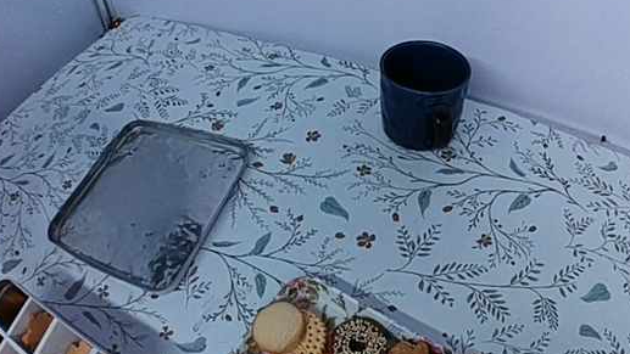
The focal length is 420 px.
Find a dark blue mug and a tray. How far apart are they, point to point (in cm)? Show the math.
Dark blue mug: at (424, 73), depth ≈ 43.7 cm
Tray: at (137, 219), depth ≈ 36.8 cm
Difference in the image plane ≈ 33.0 cm
Depth difference = 43.7 − 36.8 = 6.9 cm
Straight-line distance = √(difference in the image plane² + depth difference²) = √(33.0² + 6.9²) = 33.7 cm
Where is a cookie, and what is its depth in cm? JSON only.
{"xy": [358, 340], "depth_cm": 28.7}
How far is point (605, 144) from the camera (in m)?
0.48
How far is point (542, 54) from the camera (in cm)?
43.8
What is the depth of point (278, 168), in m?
0.42
